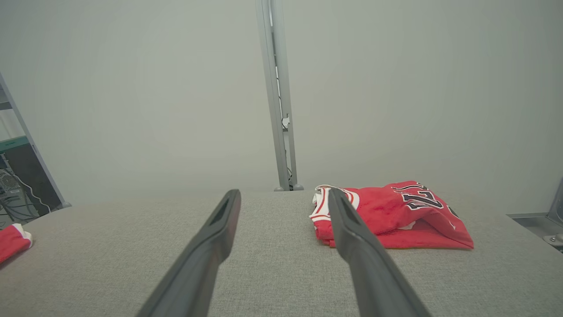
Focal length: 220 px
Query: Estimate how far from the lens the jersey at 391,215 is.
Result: 0.297 m.
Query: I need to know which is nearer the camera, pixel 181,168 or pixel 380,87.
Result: Pixel 380,87.
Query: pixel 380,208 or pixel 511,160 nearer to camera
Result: Pixel 380,208.
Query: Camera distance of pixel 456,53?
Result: 0.592 m.
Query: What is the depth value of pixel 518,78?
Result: 0.596 m.
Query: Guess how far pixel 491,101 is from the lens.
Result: 0.629 m.
